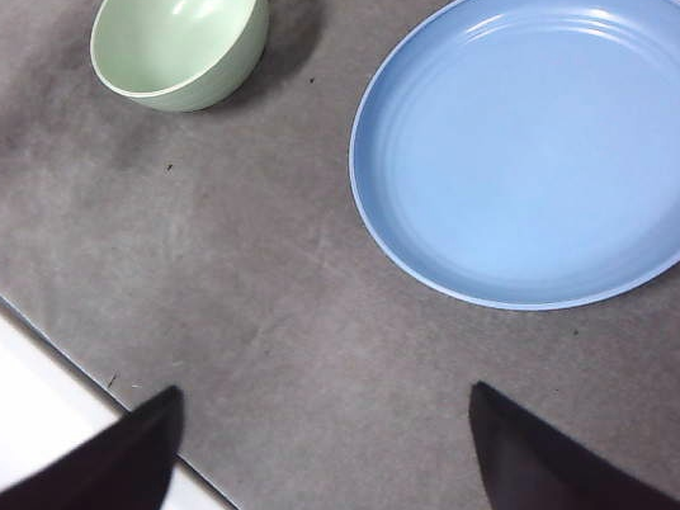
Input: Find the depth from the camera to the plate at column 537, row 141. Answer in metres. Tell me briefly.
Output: I'd estimate 0.333 m.
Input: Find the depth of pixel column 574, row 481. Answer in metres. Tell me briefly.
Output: I'd estimate 0.082 m.
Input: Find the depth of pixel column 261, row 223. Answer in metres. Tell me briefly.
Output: I'd estimate 0.381 m.
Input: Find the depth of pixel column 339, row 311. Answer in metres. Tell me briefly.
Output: I'd estimate 0.342 m.
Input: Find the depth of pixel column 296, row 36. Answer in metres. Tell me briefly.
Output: I'd estimate 0.426 m.
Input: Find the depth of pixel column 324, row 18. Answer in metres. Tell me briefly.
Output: I'd estimate 0.421 m.
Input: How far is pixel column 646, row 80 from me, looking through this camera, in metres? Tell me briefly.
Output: Roughly 0.323 m from the viewpoint.
